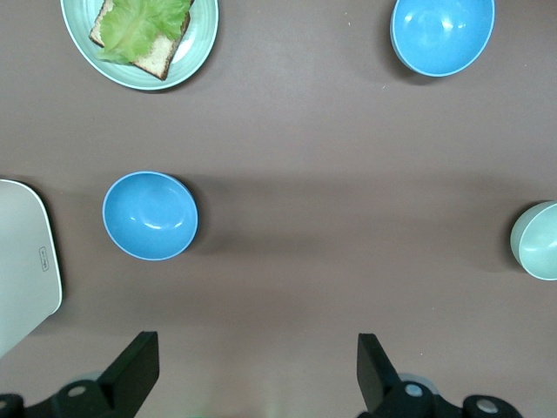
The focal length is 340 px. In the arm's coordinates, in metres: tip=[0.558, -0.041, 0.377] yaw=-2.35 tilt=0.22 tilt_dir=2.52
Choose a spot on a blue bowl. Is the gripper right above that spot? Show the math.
Blue bowl: pixel (150, 211)
Spot straight below the gripper: (265, 177)
Gap right in the picture ≈ -0.184 m
Gap up in the picture ≈ -0.048 m
Picture right, in the arm's axes = (cos(yaw), sin(yaw)) = (cos(-2.35), sin(-2.35)) = (-0.703, -0.711)
Picture up, in the arm's axes = (-sin(yaw), cos(yaw)) = (0.711, -0.703)
Move = gap right × picture right + gap up × picture up = -0.184 × (-0.703, -0.711) + (-0.048) × (0.711, -0.703) = (0.095, 0.165) m
Goal = tip + move = (0.558, -0.041) + (0.095, 0.165) = (0.653, 0.124) m
Length of the move = √(0.095² + 0.165²) = 0.190 m
Lined up (within 0.02 m)? 0.190 ≥ 0.02, so no
